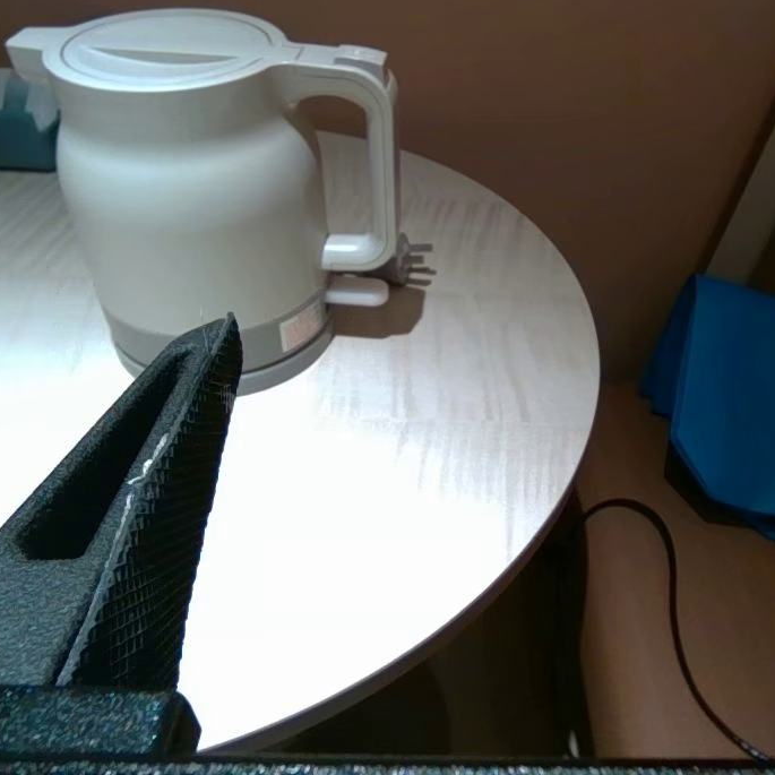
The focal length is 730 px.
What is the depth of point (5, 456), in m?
0.370
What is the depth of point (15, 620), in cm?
6.3
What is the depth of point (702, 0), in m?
0.627
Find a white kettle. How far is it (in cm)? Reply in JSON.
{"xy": [197, 180], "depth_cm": 32.9}
